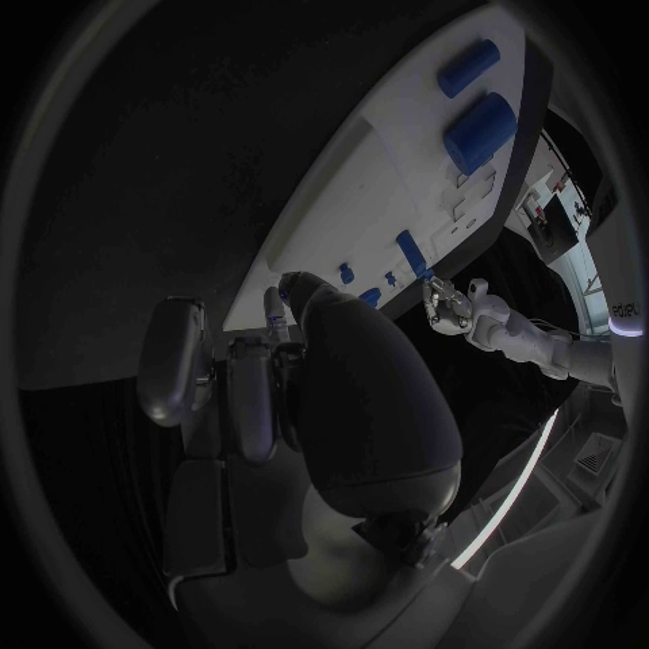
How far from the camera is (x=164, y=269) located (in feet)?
0.338

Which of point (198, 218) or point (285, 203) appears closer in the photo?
point (198, 218)

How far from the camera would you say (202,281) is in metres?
0.133

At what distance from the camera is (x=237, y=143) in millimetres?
71

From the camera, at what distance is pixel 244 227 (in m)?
0.115

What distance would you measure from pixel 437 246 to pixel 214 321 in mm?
360

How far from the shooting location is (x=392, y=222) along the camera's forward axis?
0.495 ft

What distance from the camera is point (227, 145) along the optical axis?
0.069 meters

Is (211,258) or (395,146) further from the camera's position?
(211,258)

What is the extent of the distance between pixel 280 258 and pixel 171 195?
8.0cm

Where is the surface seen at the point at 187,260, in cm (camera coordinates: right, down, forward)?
(-9.8, -3.8, 11.0)

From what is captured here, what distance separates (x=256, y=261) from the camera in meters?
0.141

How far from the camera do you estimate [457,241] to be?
11.86 inches

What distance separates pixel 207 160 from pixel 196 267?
70mm

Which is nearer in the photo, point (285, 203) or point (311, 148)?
point (311, 148)

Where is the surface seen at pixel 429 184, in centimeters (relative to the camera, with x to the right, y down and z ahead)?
(10.9, -11.2, 14.2)

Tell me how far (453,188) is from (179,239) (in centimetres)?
26.2

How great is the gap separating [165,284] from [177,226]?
4.9 cm

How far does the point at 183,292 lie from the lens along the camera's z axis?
126mm

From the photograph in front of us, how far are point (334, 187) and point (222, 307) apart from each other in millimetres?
144

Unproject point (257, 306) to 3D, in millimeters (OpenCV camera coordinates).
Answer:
(-70, -16, 195)
